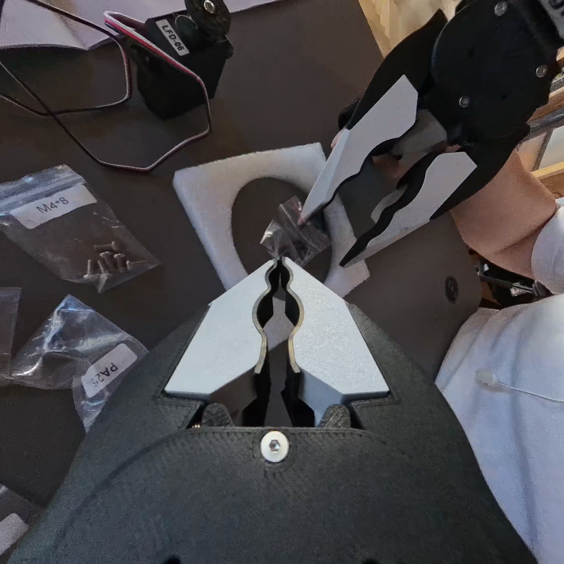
The distance between the lens and the spot at [78, 270] is 10.9 cm.
The black servo at [183, 61] is at a depth of 11.2 cm.
From the white foam block at [201, 189] to the black servo at [183, 61] it is 5.8 cm.
The spot at [285, 132] is more remote from the camera than the spot at [70, 40] by 6.9 cm.
The z-distance from the camera to the white foam block at [201, 189] is 14.7 cm.
Comparing the spot at [369, 267] with the spot at [323, 310], the object at greater depth is the spot at [369, 267].
